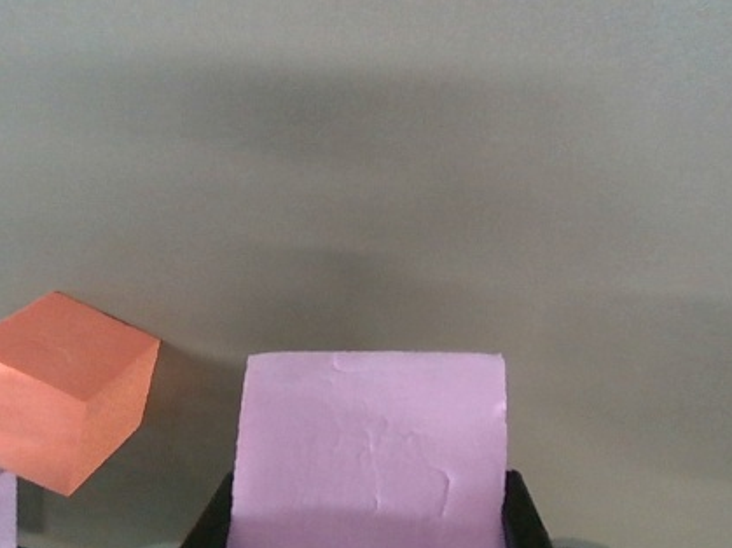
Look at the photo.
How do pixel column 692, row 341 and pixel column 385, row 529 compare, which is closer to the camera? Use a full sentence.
Between pixel column 692, row 341 and pixel column 385, row 529, the lens is nearest to pixel column 385, row 529.
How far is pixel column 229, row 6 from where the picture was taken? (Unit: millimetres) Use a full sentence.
The z-distance from the camera to pixel column 229, row 6 is 273 mm.
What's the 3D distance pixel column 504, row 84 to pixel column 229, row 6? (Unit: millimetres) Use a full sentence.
Pixel column 229, row 6 lies at a distance from pixel column 504, row 84 of about 115 mm.
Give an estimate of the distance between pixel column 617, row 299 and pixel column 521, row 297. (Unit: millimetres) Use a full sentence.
The real-world distance between pixel column 617, row 299 and pixel column 521, row 297 is approximately 40 mm.
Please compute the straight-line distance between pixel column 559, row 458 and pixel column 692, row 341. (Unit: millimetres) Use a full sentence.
The Euclidean distance from pixel column 559, row 458 to pixel column 692, row 341 measures 83 mm.
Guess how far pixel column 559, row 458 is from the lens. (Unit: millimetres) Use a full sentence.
Seen from the camera, pixel column 559, row 458 lies at a depth of 311 mm.
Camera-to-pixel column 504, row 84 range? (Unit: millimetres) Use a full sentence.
In camera coordinates, pixel column 504, row 84 has a depth of 254 mm.
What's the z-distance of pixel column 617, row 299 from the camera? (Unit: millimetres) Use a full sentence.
Pixel column 617, row 299 appears at a camera distance of 274 mm.
